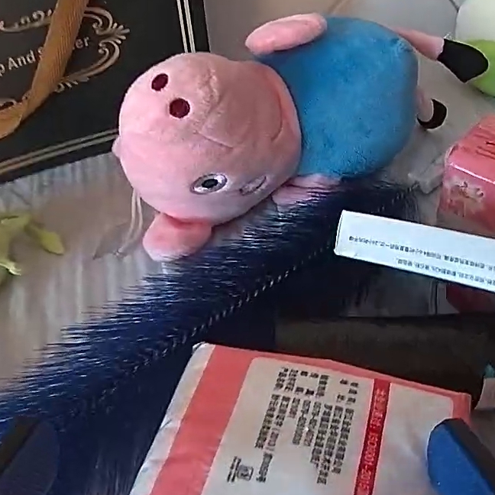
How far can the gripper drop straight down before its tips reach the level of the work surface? approximately 1.7 inches
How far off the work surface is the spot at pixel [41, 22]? approximately 4.4 inches
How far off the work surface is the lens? approximately 6.4 inches
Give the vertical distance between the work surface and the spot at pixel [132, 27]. approximately 3.5 inches
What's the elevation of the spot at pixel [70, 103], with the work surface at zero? approximately 1.9 inches
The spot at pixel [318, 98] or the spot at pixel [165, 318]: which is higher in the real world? the spot at pixel [318, 98]
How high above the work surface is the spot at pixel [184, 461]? approximately 2.0 inches
